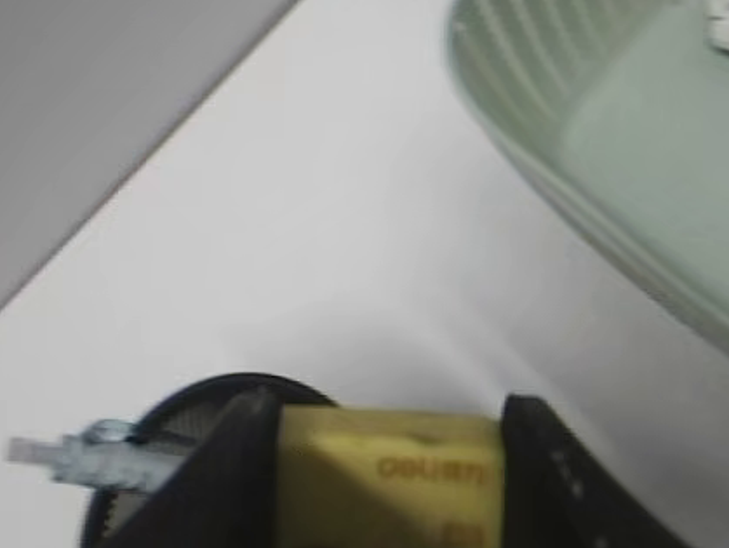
The range from the camera to the spot at pixel column 390, row 515 is 0.110 metres.
The range from the camera to the spot at pixel column 722, row 481 is 0.269 metres.
The range from the camera to the spot at pixel column 35, row 486 is 0.341 metres.
The range from the camera to the spot at pixel column 388, row 305 is 0.319 metres.
